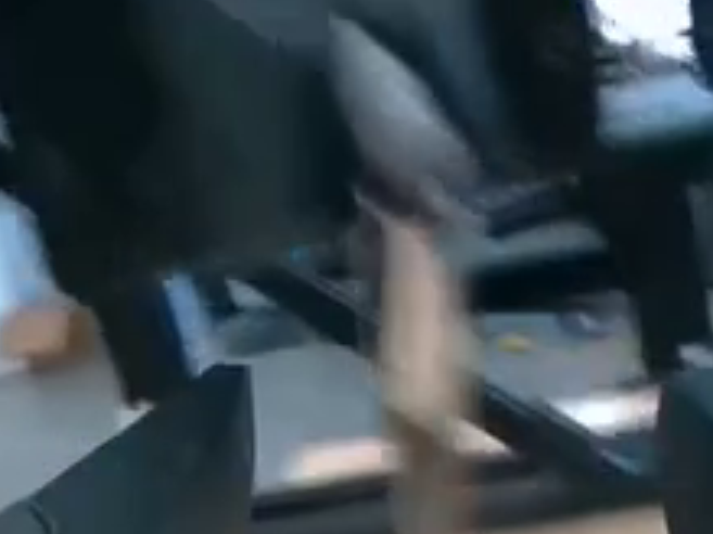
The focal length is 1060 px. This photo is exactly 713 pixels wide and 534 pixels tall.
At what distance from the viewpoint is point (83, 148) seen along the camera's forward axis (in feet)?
0.40

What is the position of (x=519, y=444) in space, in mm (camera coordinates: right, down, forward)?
(86, 93, 550)

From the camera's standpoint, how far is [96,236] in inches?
4.92

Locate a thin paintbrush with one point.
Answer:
(415, 372)

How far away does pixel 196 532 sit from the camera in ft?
0.27

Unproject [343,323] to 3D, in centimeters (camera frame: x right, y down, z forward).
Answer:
(-0.7, 3.0, 54.9)

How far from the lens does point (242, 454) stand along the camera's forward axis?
9.6cm

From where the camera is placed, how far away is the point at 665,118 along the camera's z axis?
0.90 meters

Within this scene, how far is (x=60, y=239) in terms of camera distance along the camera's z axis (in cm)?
12.6

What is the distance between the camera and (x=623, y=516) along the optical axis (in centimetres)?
53.5

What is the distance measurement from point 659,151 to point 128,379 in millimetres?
529

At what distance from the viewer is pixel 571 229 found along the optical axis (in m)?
0.97
